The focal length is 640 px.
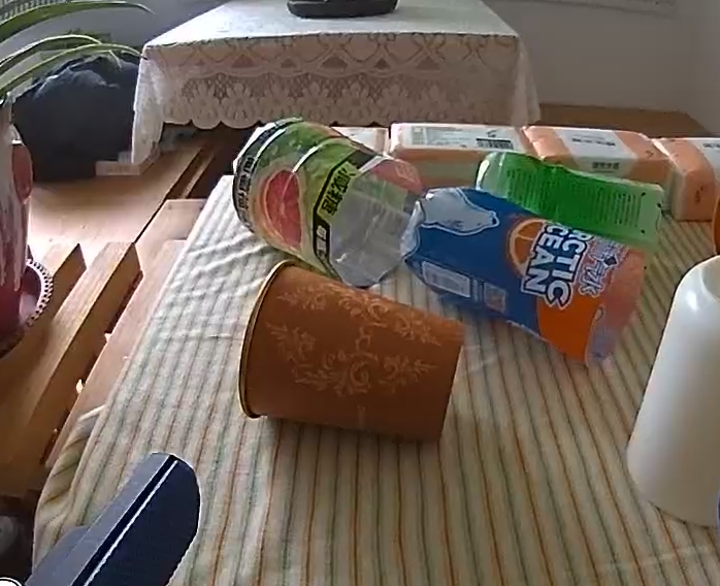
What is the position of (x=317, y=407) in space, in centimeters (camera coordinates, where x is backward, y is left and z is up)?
(-26.2, 1.8, -4.7)

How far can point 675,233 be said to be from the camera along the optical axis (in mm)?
449

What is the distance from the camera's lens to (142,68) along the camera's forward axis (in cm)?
111.0

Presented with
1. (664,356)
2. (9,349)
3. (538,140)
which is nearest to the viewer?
(664,356)

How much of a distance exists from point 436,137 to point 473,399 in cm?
26.1

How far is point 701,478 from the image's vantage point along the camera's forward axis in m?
0.219

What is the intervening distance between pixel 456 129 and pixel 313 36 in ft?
2.230

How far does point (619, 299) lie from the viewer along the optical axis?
0.300 meters

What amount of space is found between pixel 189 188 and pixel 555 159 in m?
1.060

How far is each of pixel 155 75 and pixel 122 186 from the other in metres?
0.293

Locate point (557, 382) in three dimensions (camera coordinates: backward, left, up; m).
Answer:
(-0.314, -0.101, -0.047)

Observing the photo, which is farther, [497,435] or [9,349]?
[9,349]

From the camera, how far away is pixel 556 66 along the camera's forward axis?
5.751 feet

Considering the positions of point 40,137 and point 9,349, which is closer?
point 9,349

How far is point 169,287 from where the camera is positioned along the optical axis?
40.1 cm

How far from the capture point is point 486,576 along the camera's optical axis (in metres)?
0.221

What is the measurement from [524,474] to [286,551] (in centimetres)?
10.8

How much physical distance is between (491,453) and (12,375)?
0.973ft

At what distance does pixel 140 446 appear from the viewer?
283 millimetres

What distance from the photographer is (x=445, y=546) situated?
9.23 inches

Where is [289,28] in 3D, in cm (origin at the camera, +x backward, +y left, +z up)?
(-115.8, 15.0, 50.9)

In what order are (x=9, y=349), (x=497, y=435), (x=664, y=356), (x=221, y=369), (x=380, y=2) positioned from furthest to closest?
(x=380, y=2), (x=9, y=349), (x=221, y=369), (x=497, y=435), (x=664, y=356)
